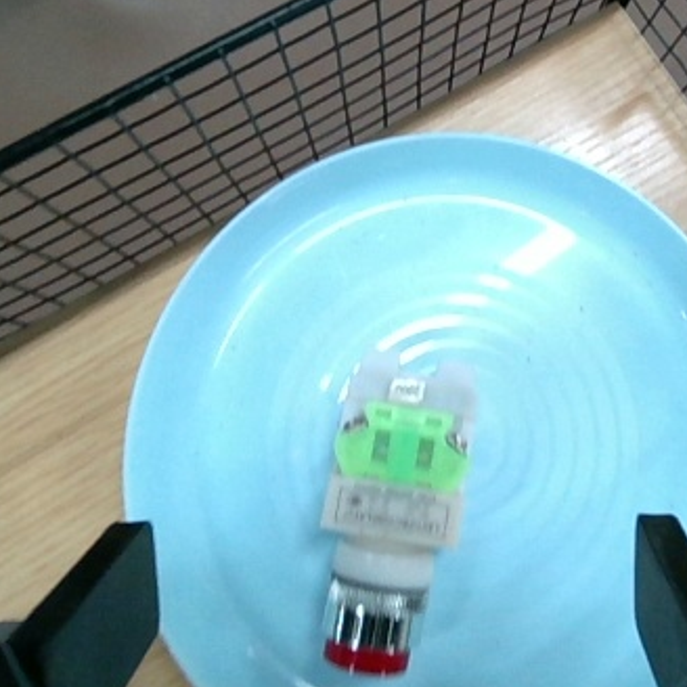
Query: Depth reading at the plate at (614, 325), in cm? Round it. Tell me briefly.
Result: It's roughly 26 cm from the lens.
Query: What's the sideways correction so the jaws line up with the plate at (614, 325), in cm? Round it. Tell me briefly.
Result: Maybe 6 cm right.
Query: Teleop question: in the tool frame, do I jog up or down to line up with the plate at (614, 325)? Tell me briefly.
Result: Shift up.
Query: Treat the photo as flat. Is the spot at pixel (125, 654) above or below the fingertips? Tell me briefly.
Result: The spot at pixel (125, 654) appears below the fingertips in the photo.
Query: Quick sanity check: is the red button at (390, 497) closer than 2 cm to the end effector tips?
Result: Nope.
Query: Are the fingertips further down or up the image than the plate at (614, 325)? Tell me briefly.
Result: The fingertips are further down in the image.
